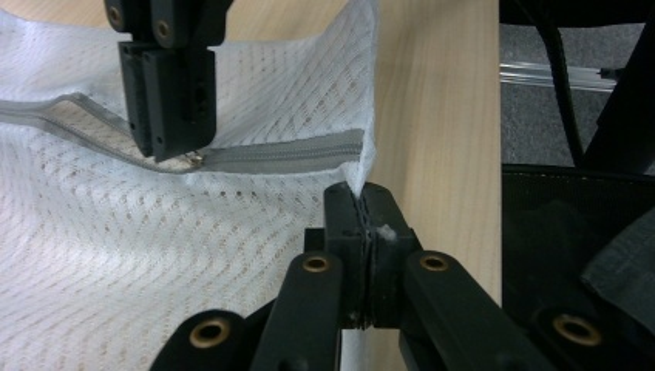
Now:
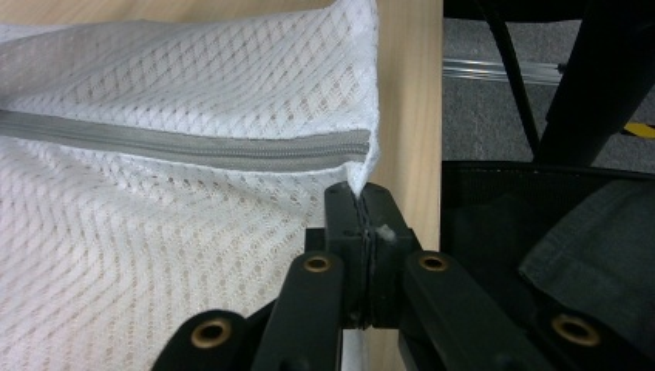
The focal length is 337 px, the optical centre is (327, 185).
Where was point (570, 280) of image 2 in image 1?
[640, 292]
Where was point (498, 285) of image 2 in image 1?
[557, 293]
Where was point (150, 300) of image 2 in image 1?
[211, 293]
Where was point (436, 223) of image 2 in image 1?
[498, 226]
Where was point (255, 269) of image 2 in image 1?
hidden
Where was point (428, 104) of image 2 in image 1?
[484, 105]
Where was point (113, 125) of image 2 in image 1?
hidden
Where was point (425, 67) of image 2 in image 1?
[479, 68]
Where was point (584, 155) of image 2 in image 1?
[639, 162]
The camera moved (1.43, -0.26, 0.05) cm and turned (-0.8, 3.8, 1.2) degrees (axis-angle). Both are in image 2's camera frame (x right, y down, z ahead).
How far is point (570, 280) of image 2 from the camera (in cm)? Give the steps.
In image 1: (640, 292)
Lens distortion: small
Corrected for the turn = (640, 292) rotated by (0.8, -3.8, -1.2) degrees = (602, 275)
Shift in x = 602 − 570 = 32 px
Pixels from centre = 602 − 327 = 275 px
Depth = (focal length × move right − pixels from centre × move ahead) ÷ shift = (337 × 1.43 − 275 × 0.05) ÷ 32 = (481.91 − 13.75) ÷ 32 = 468.16 ÷ 32 = 14.6 cm
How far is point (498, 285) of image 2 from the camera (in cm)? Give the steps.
In image 1: (557, 293)
Lens distortion: small
Corrected for the turn = (557, 293) rotated by (0.8, -3.8, -1.2) degrees = (527, 279)
Shift in x = 527 − 498 = 29 px
Pixels from centre = 527 − 327 = 200 px
Depth = (focal length × move right − pixels from centre × move ahead) ÷ shift = (337 × 1.43 − 200 × 0.05) ÷ 29 = (481.91 − 10) ÷ 29 = 471.91 ÷ 29 = 16.3 cm
